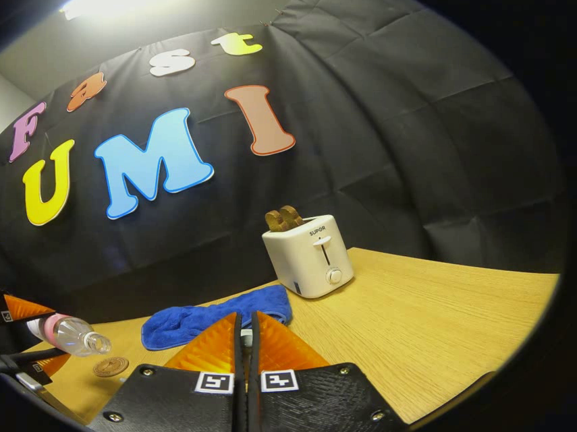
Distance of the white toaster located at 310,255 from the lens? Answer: 38.4 cm
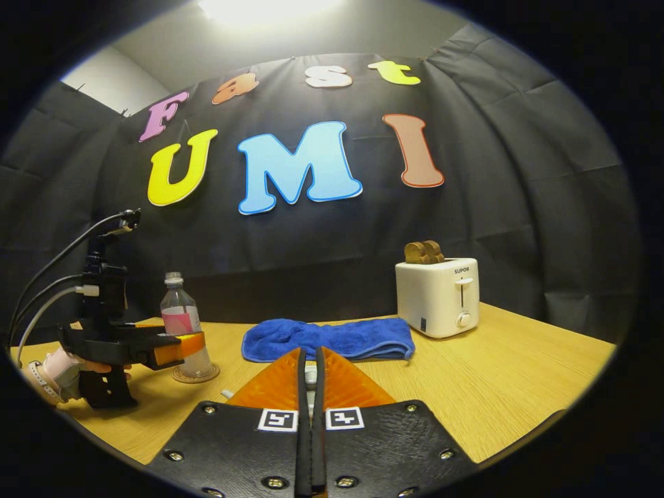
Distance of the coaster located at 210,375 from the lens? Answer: 25.2 cm
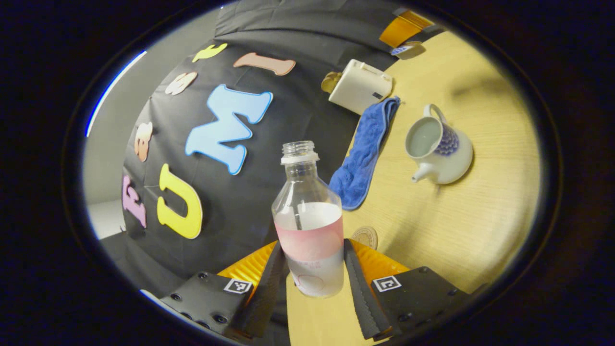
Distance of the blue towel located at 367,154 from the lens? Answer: 39.0 cm
